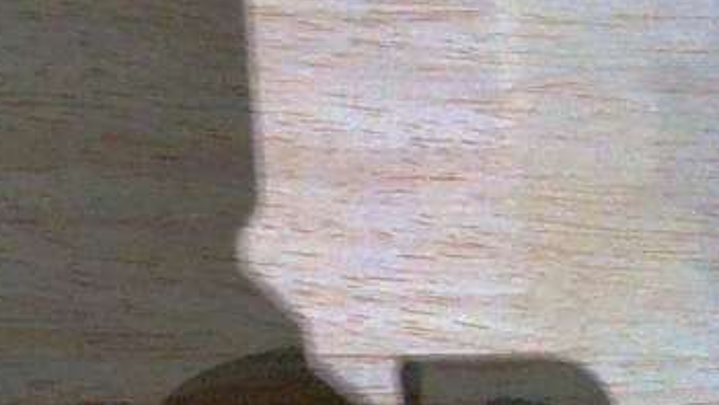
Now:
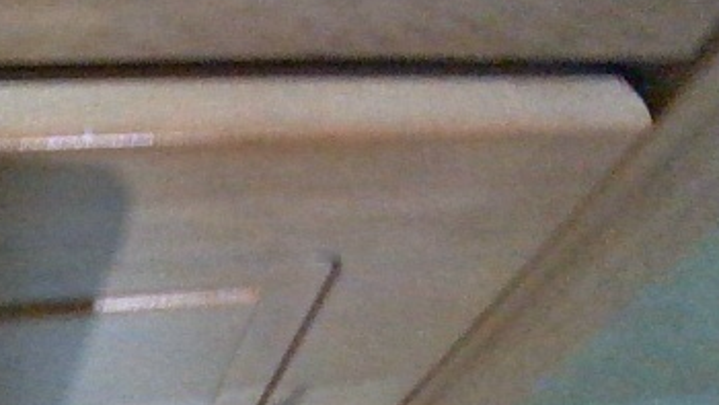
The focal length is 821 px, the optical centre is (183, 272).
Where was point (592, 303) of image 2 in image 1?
out of view
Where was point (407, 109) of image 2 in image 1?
out of view
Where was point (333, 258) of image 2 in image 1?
out of view
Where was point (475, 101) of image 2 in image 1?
out of view
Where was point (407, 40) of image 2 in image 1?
out of view
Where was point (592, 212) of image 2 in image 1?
out of view
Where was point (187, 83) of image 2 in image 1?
out of view
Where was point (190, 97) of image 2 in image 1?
out of view
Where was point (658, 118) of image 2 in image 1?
out of view
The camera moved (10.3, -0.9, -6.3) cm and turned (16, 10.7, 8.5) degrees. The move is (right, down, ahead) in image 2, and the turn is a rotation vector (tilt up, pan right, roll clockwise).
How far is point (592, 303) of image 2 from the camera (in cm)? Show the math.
Same point in image 1: out of view, so can't triangulate
Estimated depth ≈ 18.0 cm
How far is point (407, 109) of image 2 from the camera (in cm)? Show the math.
Same point in image 1: out of view, so can't triangulate
Estimated depth ≈ 11.5 cm
